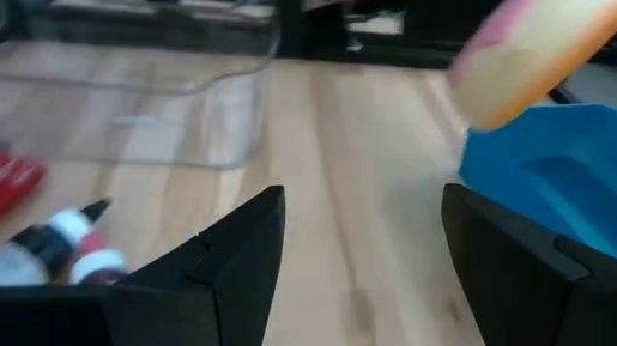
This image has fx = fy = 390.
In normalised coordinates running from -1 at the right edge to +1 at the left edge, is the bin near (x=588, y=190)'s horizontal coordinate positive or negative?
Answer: Negative
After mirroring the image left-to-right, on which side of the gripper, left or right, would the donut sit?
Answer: Left
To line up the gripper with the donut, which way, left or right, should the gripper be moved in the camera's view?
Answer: Right
